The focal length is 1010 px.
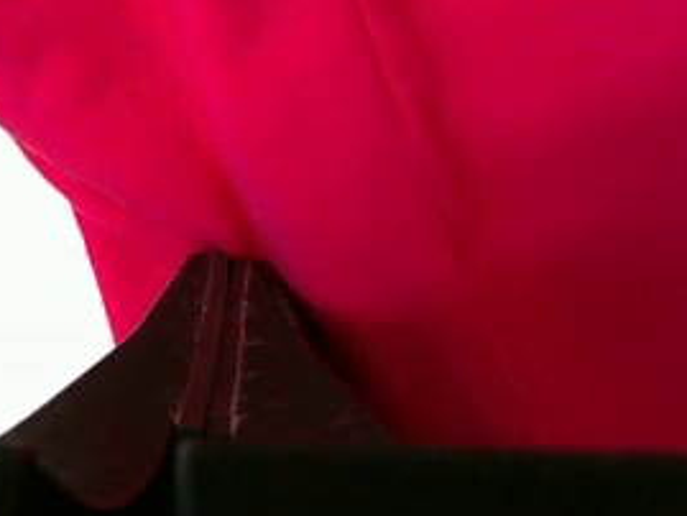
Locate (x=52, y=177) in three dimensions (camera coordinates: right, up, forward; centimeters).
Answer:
(-4.4, 1.2, 15.0)

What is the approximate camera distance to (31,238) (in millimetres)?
168

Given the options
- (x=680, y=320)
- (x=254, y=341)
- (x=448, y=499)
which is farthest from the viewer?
(x=680, y=320)

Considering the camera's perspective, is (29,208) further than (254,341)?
Yes

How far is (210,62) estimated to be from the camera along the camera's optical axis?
0.134 meters

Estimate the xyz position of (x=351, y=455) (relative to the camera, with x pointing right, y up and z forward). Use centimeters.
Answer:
(0.0, -0.7, 3.5)

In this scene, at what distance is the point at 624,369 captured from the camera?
13.2 centimetres

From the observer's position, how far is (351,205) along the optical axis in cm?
13.3

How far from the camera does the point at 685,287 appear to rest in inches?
5.07

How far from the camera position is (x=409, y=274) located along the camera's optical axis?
0.134m

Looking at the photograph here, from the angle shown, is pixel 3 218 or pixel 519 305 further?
pixel 3 218

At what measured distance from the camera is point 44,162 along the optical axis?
0.489 feet

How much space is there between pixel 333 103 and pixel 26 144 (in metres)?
0.047

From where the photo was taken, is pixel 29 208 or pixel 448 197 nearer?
pixel 448 197

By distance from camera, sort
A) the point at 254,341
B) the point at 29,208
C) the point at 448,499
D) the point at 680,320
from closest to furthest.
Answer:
the point at 448,499 < the point at 254,341 < the point at 680,320 < the point at 29,208

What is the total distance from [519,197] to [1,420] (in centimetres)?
10.0

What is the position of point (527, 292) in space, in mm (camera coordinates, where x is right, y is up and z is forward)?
(24, -4, 133)

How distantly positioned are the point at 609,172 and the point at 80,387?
7.1 centimetres

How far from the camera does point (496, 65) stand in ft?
0.421

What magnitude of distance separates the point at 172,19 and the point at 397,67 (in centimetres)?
3.2

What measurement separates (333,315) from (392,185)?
19mm

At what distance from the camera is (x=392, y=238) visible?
5.27 inches

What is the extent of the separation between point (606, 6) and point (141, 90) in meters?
0.063
